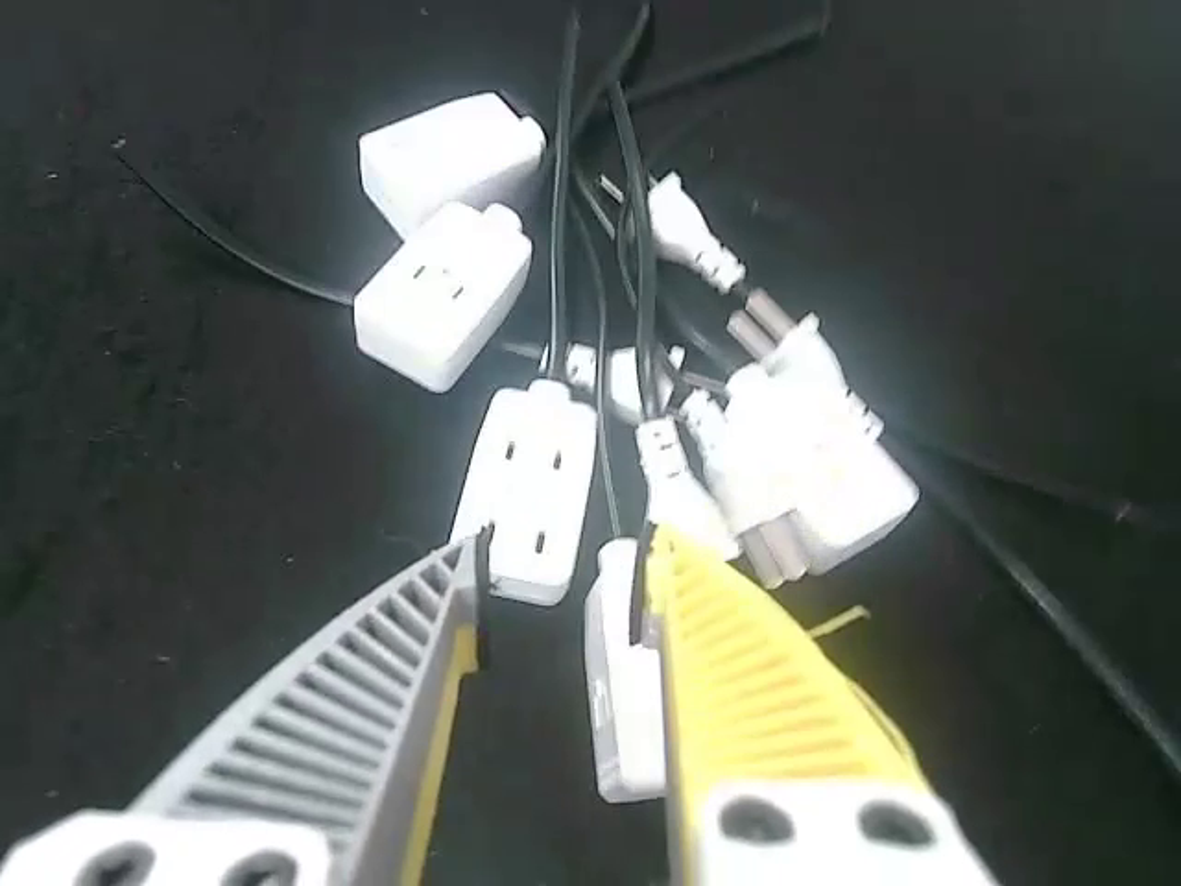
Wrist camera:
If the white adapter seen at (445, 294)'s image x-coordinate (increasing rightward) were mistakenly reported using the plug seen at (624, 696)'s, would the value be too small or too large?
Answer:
Too large.
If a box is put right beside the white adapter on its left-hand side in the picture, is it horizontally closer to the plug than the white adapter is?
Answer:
No.
